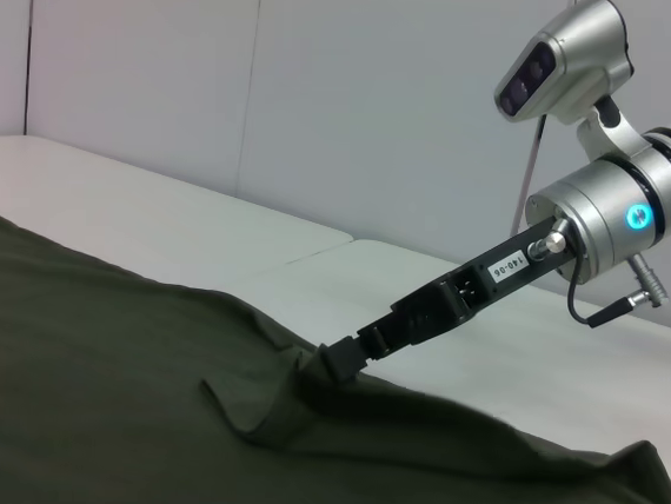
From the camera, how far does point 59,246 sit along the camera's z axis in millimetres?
659

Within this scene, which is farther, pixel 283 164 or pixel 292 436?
pixel 283 164

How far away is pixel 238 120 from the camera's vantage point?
0.973 m

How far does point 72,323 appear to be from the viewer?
519 millimetres

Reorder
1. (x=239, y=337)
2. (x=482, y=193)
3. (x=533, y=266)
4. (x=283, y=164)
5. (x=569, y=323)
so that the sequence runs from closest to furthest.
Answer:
(x=533, y=266), (x=239, y=337), (x=569, y=323), (x=482, y=193), (x=283, y=164)

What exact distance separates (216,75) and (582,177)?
0.653m

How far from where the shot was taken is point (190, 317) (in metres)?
0.557

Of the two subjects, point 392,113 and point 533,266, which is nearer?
point 533,266

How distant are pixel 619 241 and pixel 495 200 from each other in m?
0.418

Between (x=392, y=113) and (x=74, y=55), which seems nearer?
(x=392, y=113)

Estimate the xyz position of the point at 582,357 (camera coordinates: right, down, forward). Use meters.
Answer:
(0.217, 0.093, 0.633)

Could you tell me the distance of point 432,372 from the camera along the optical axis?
1.799 feet

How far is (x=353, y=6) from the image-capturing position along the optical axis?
86.2 centimetres

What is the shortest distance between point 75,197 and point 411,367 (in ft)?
1.605

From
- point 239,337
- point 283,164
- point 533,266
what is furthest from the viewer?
point 283,164

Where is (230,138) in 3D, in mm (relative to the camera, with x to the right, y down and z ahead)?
(-145, -156, 986)

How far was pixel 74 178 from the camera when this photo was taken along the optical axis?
36.47 inches

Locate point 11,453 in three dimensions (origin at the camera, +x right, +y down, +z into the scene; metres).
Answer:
(-0.162, 0.101, 0.364)

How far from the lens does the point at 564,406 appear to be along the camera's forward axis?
528mm

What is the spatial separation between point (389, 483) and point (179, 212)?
55.3 cm

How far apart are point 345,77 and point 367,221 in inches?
7.17

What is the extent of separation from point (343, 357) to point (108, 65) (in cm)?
77.9

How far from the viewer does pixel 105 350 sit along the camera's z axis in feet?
1.595
